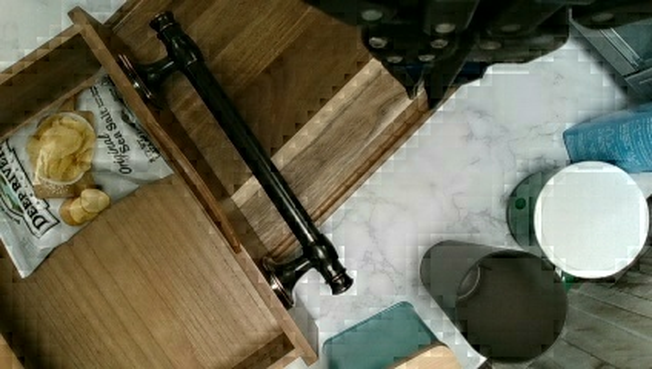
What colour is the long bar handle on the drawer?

The drawer handle is black.

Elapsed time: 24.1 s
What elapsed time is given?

The elapsed time is 24.1 s.

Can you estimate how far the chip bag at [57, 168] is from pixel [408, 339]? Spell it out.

thirty-six centimetres

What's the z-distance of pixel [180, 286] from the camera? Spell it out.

forty-nine centimetres

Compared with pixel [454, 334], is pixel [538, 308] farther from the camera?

no

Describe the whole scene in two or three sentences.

A wooden drawer with a long bar handle stands open, with a bag of potato chips inside it. To the right, a dark cup, a container with a round white top and a blue package sit near a pale marbled surface. Part of a dark gripper reaches in from the top of the picture.

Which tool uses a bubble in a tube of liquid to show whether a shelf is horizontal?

A spirit level

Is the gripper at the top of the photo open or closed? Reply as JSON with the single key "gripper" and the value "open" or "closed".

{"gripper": "closed"}

